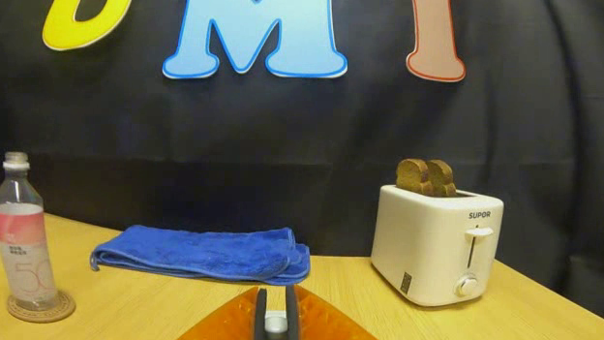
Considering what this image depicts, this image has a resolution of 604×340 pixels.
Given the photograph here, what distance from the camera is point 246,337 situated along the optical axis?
9.6 cm

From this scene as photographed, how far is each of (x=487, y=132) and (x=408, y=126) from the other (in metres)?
0.195

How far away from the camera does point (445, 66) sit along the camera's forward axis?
0.567 m

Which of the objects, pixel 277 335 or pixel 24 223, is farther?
pixel 24 223

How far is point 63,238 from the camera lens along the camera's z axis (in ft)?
1.566

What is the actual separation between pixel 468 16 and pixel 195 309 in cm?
82.9

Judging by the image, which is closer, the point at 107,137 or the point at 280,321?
the point at 280,321

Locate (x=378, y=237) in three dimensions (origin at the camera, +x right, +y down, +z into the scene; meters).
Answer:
(0.135, 0.134, 0.516)

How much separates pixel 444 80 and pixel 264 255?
1.703 ft

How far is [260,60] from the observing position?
54.2 cm

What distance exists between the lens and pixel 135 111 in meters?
0.541

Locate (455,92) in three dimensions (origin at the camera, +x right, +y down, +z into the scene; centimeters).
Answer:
(32.6, -17.8, 57.4)

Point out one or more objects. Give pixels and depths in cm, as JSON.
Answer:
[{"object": "white toaster", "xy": [437, 244], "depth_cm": 34.8}, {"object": "folded blue towel", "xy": [203, 252], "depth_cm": 47.7}, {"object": "bottle", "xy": [24, 252], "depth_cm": 20.6}]

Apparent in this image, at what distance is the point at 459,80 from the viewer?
57.2 centimetres

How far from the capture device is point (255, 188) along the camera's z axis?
57.5 cm

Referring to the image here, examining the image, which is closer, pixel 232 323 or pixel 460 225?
pixel 232 323

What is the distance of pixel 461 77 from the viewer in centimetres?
57.1

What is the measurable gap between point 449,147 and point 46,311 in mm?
726
